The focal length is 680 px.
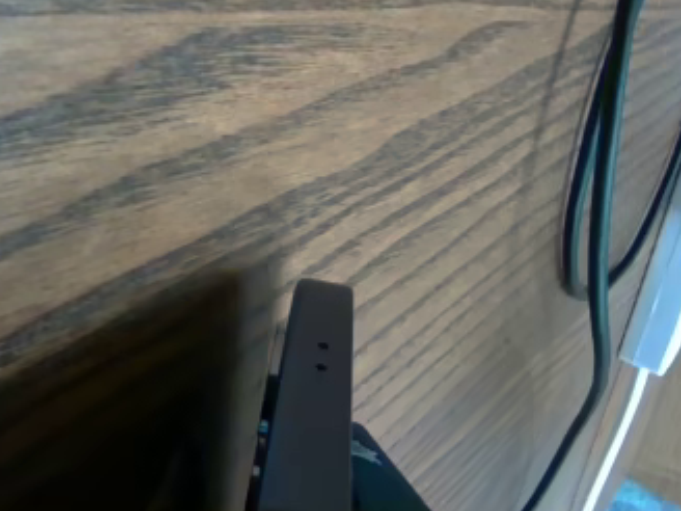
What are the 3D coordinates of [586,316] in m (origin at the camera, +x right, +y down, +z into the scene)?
(0.108, 0.027, 0.314)

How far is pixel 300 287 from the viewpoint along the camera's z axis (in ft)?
0.33

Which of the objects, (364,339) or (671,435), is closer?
(364,339)

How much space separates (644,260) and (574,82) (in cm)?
24.1

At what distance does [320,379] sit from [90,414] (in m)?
0.03

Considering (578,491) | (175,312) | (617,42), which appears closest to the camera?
(175,312)

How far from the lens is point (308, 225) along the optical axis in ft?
0.35

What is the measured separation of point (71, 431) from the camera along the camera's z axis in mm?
80

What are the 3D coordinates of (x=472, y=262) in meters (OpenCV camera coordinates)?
(0.032, 0.002, 0.172)

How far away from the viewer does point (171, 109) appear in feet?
0.25

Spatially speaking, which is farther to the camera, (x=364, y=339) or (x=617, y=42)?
(x=617, y=42)

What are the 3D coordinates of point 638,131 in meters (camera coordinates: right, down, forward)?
(0.115, -0.049, 0.273)

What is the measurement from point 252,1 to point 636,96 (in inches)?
8.24

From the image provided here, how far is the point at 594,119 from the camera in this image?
0.666 feet

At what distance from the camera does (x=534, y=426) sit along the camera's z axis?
0.30m

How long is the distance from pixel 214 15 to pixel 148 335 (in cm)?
4.0

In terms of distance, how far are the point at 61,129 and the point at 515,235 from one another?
0.490 feet

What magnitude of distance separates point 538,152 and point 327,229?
9.3cm

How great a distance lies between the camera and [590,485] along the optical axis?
0.51 m

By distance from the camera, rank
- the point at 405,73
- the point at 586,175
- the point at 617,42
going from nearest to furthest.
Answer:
the point at 405,73 < the point at 617,42 < the point at 586,175

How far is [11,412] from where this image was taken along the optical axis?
0.234 ft

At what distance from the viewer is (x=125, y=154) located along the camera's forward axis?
72 millimetres

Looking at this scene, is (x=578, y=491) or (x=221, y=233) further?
(x=578, y=491)
